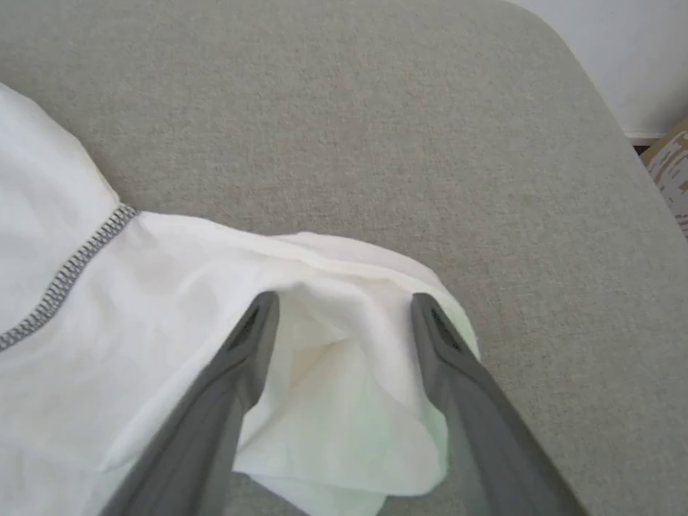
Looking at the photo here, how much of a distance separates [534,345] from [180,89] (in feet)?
0.757

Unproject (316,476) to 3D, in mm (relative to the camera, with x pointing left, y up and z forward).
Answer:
(9, -72, 116)

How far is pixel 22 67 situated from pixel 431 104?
0.242 metres

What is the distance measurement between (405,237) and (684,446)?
16.3cm

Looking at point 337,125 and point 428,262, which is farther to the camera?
point 337,125

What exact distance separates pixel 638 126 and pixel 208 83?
2.601 ft

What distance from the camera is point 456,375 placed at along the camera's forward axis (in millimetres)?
79

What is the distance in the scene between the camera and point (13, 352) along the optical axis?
12.4 centimetres

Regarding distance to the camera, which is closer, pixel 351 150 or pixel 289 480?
pixel 289 480

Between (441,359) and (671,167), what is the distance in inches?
30.91

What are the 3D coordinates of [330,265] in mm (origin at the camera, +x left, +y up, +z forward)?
(5, -3, 130)

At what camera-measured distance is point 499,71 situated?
0.262 m

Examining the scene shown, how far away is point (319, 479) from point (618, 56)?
679 mm

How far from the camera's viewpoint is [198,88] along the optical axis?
0.201 meters

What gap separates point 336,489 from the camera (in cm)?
11.7

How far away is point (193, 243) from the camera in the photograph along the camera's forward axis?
14.8 cm

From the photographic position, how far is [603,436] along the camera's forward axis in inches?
6.06

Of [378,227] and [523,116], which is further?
[523,116]

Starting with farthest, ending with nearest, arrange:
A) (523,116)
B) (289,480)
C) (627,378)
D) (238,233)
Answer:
1. (523,116)
2. (627,378)
3. (238,233)
4. (289,480)

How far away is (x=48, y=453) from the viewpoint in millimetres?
113

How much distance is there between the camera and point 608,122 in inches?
10.29

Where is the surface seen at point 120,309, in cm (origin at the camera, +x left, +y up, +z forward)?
(8.7, -2.0, 13.5)

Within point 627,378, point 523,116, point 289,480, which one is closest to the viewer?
point 289,480
